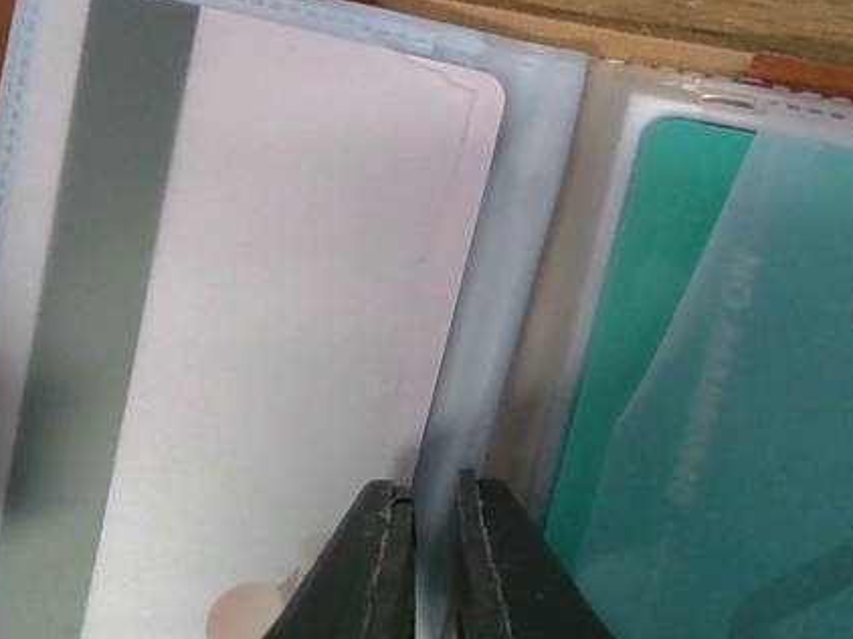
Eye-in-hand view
The gripper is lined up with the teal credit card at (815, 498) once it moves 3.8 centimeters to the right and 1.5 centimeters up.
